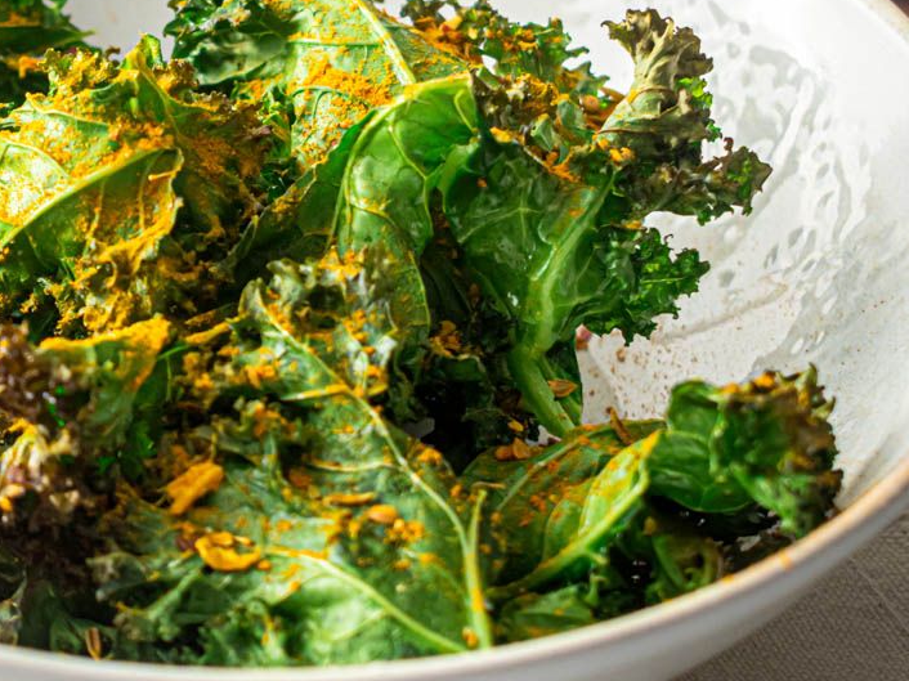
**Depth estimate for the crispy kale chip at x=587, y=196, please. I need it in centimeters. Leave out the unit.**
39

**Please tell me the depth of the spot at x=147, y=131 as seen from the camera. I need it in centimeters. Leave out the unit.**
39

**Range to the spot at x=184, y=549 (centimeters)? Leave out the unit.**
36

**For this image, determine the depth of the spot at x=359, y=473. I need it in centimeters. Leave out the unit.**
36

**Tell me how far into the scene the spot at x=98, y=473 sits, measured from the camera. I need it in centimeters. Leave out the unit.**
36

**Using depth, how far is the crispy kale chip at x=587, y=196 from the spot at x=98, y=473 (centimeters)? Leave out the unit.**
7

